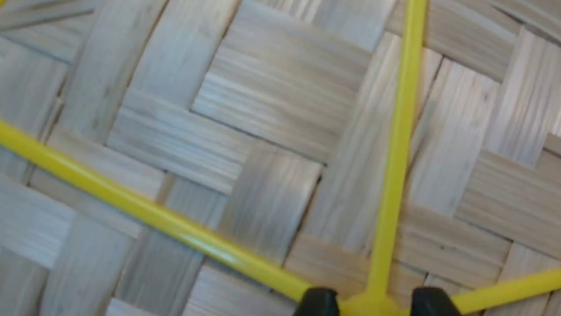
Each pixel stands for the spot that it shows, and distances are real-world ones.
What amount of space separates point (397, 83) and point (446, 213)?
0.030 m

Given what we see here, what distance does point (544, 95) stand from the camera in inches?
5.14

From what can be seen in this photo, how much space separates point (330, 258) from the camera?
12.9cm

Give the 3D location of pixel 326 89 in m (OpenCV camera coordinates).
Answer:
(0.010, -0.015, 0.131)

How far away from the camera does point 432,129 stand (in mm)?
130

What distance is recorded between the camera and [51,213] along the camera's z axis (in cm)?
13.5

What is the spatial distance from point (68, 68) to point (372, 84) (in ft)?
0.208

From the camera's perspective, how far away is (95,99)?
13.3cm

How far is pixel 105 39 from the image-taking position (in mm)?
134

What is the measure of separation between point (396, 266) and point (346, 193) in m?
0.019

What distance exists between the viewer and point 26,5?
13.5cm

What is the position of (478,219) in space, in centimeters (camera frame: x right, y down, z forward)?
(4.3, 1.3, 13.1)

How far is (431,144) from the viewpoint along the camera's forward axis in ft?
0.426

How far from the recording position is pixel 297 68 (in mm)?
131

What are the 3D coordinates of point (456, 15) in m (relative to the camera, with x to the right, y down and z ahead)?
(0.038, -0.031, 0.131)

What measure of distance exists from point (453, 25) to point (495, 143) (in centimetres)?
2.7

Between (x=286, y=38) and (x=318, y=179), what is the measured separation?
3.1cm

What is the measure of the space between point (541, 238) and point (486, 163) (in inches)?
0.84
